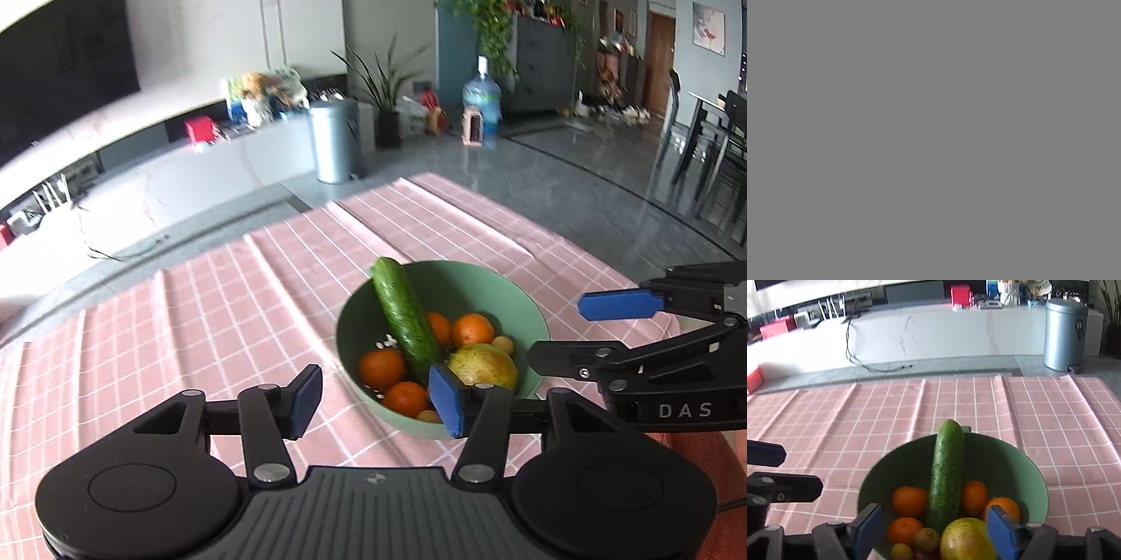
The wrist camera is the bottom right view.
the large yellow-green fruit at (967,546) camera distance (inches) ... 10.0
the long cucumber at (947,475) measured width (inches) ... 1.5
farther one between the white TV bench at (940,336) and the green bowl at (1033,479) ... white TV bench
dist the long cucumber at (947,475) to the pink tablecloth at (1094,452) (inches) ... 10.4
